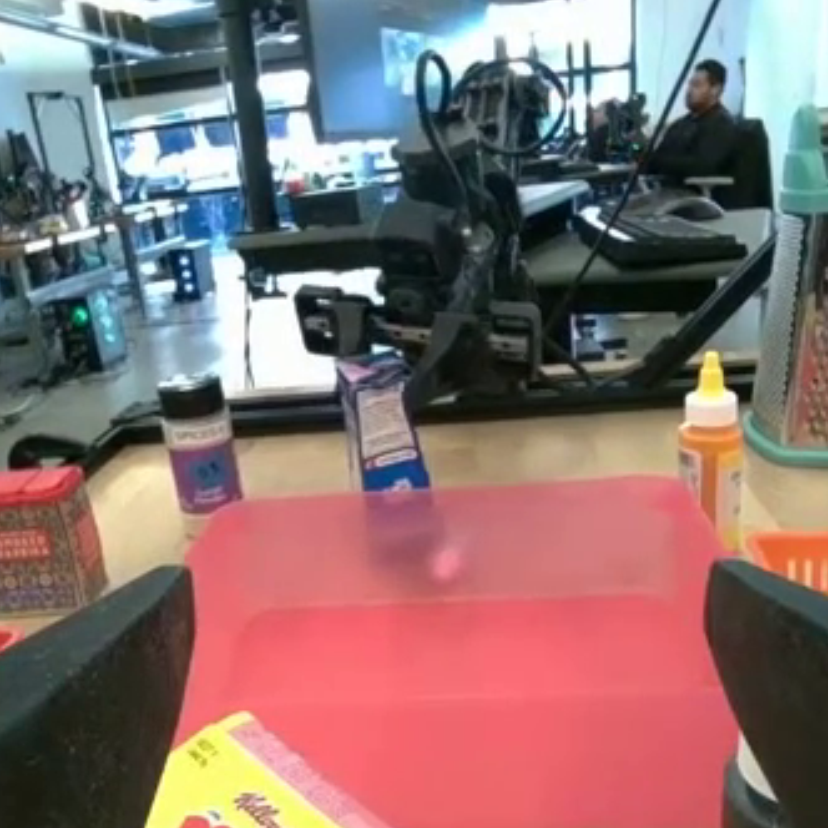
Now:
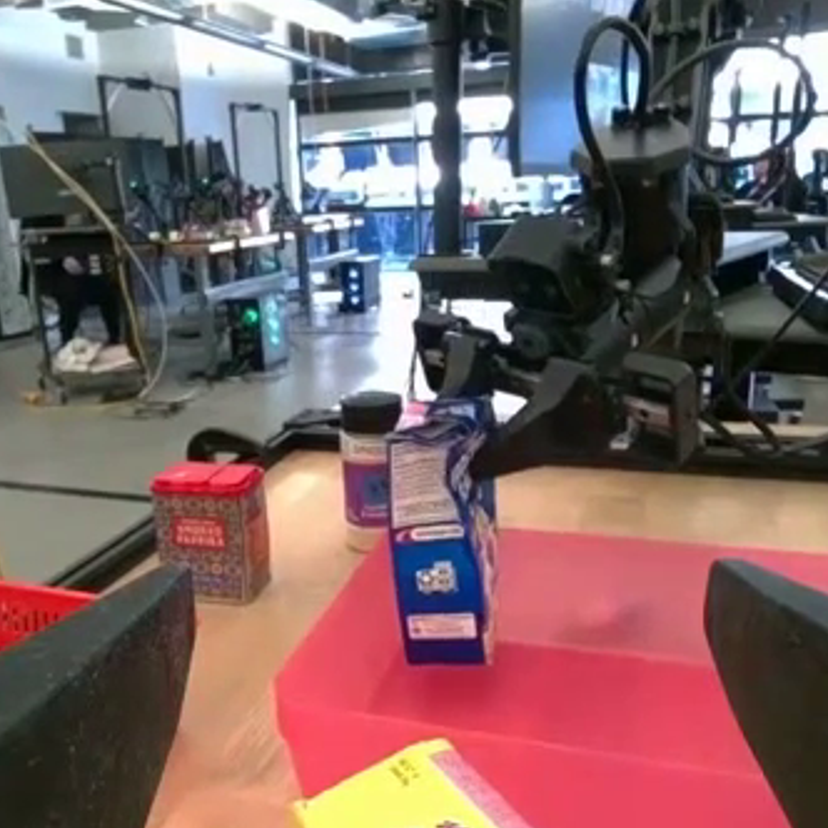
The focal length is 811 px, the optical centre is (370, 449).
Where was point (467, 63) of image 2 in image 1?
[263, 36]
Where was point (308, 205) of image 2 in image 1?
[127, 195]
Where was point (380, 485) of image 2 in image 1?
[210, 468]
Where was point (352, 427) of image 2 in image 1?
[175, 414]
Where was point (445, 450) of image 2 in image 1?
moved
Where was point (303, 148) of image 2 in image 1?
[114, 135]
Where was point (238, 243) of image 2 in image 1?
[56, 240]
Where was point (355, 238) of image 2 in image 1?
[181, 224]
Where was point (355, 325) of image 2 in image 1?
[192, 313]
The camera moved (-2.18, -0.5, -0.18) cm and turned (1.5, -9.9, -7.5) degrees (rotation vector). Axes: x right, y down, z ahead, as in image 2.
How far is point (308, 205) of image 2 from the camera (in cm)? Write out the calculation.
Match in image 1: (127, 195)
Lens distortion: small
Corrected for the turn = (127, 195) rotated by (-1.5, 9.9, 7.5) degrees = (307, 206)
Disparity in x = 307 − 308 = -1 px, too small to triangulate
Estimated depth ≈ 514.1 cm
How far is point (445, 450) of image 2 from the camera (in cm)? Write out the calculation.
Match in image 1: it moved, so can't triangulate
Estimated depth ≈ 37.5 cm
